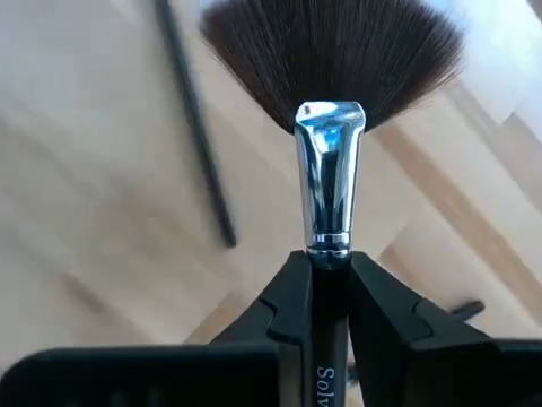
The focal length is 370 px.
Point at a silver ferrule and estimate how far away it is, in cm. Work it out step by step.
Pixel: (329, 120)
Endpoints: (330, 102), (330, 268)
Size in pixels = 268 − 102 = 166 px
Actual size ≈ 4.2 cm
Depth = focal length × actual size ÷ size in pixels = 370 × 4.2 ÷ 166 = 9.4 cm
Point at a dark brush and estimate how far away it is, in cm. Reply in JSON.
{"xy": [364, 51], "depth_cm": 9.6}
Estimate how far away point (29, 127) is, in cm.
13.7
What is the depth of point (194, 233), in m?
0.156
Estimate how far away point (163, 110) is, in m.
0.149
